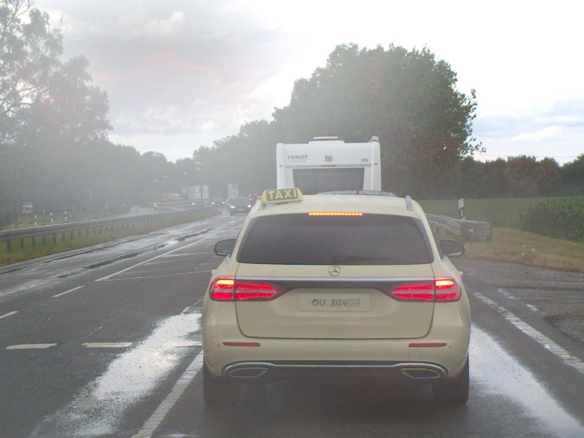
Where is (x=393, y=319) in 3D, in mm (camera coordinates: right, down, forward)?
(641, 631, 9901)

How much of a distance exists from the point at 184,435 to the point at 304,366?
0.86 metres

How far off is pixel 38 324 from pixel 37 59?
4488 cm

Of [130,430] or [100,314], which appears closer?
[130,430]

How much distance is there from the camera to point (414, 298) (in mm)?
9856

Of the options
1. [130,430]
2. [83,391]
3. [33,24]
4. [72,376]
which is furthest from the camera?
[33,24]

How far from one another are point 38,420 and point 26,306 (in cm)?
1192

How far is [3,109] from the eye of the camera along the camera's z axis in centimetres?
6672

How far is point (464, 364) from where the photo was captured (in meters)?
9.92

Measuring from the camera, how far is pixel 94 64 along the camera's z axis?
65623mm

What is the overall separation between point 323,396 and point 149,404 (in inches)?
49.8

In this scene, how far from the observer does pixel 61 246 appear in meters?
51.9

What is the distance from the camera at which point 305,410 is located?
10.1m

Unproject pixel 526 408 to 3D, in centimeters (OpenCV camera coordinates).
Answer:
(156, 126, 1046)

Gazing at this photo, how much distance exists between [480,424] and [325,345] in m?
1.12

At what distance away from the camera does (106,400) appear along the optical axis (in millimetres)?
11092

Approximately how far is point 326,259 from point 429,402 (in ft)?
4.36

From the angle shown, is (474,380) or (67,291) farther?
(67,291)

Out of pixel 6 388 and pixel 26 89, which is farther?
pixel 26 89

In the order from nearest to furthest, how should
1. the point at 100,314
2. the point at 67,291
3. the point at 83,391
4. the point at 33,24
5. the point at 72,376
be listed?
the point at 83,391 < the point at 72,376 < the point at 100,314 < the point at 67,291 < the point at 33,24

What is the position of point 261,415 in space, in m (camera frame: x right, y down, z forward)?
(-0.19, 1.23, 9.95)

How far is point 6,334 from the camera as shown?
17094 millimetres

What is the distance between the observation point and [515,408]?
34.6 feet
